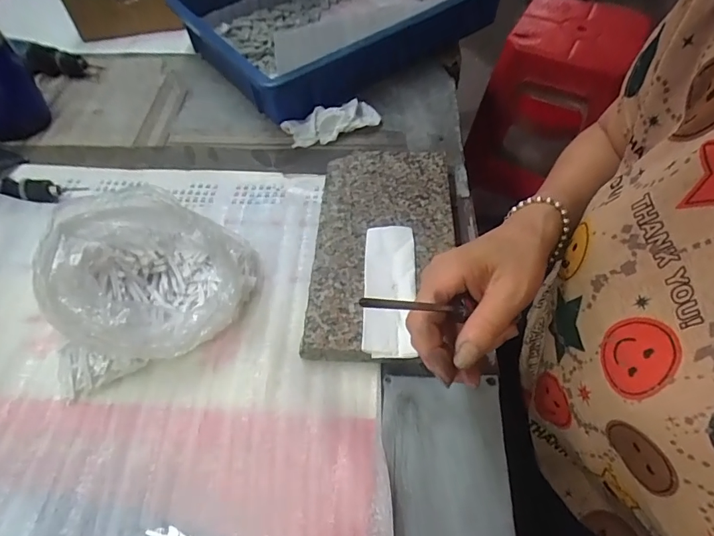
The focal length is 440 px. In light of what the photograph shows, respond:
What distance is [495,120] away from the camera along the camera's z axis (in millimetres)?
1095

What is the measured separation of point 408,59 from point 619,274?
459 millimetres

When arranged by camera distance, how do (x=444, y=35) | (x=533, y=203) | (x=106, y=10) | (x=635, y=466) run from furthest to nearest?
(x=106, y=10) > (x=444, y=35) > (x=533, y=203) > (x=635, y=466)

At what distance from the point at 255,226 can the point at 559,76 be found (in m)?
0.92

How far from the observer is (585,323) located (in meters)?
0.30

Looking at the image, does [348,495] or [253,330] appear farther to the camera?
[253,330]

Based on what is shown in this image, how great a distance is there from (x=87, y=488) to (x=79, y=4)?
78.1cm

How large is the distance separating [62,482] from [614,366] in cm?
39.5

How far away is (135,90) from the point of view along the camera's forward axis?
0.64 meters

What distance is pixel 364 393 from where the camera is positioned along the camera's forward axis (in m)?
0.36

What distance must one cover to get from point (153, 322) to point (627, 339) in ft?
1.21

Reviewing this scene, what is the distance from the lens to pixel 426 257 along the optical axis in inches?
16.09

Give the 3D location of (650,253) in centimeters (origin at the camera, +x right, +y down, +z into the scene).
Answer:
(17.3, -0.8, 26.0)

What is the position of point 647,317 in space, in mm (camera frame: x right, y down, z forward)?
(172, 29, 261)

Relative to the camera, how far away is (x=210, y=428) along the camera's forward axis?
0.34 m

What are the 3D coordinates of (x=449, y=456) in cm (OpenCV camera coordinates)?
(6.8, 13.7, 32.2)

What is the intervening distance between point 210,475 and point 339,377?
121 millimetres

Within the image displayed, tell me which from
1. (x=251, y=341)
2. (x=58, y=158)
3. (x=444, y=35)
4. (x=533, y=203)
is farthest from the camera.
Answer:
(x=444, y=35)

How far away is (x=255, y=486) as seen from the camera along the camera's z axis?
0.32 meters

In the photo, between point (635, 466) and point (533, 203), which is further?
point (533, 203)

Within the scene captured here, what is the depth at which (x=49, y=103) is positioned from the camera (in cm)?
62.8

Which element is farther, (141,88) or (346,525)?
(141,88)

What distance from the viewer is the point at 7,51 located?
0.54 meters
